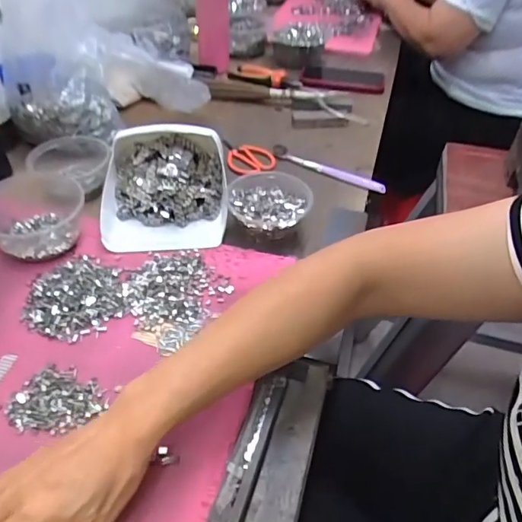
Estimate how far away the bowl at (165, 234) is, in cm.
59.4
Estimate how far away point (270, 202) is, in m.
0.573
